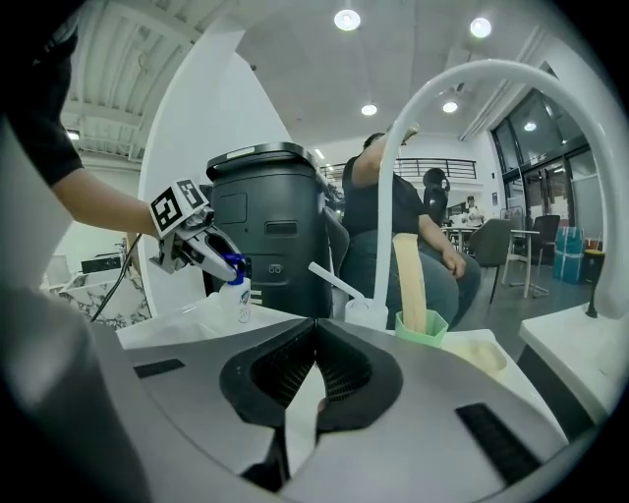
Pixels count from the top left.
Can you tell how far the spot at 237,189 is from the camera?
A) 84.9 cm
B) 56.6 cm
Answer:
B
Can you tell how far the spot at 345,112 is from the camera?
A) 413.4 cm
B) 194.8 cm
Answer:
A
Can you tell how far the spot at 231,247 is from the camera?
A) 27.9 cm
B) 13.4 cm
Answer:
A
